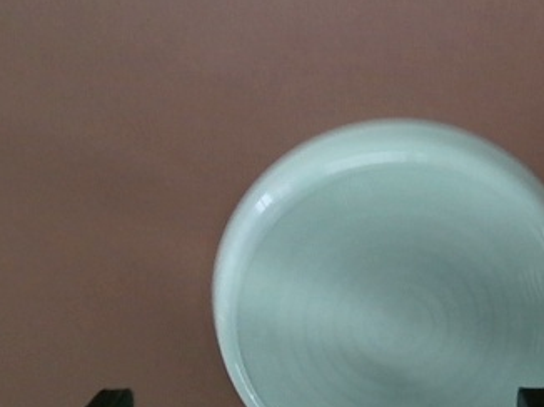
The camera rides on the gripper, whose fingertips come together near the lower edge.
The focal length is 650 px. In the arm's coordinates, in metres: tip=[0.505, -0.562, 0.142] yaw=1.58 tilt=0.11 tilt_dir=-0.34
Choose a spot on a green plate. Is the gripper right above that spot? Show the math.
Green plate: at (399, 284)
Spot straight below the gripper: (356, 225)
Error right in the picture ≈ 0.021 m
Error up in the picture ≈ -0.018 m
Picture right, in the arm's axes = (cos(yaw), sin(yaw)) = (cos(1.58), sin(1.58)) = (-0.009, 1.000)
Picture up, in the arm's axes = (-sin(yaw), cos(yaw)) = (-1.000, -0.009)
Move = error right × picture right + error up × picture up = 0.021 × (-0.009, 1.000) + (-0.018) × (-1.000, -0.009) = (0.018, 0.021) m
New position = tip + move = (0.505, -0.562) + (0.018, 0.021) = (0.523, -0.541) m
Distance to move = √(0.018² + 0.021²) = 0.028 m
Lined up (within 0.02 m)? 0.028 ≥ 0.02, so no
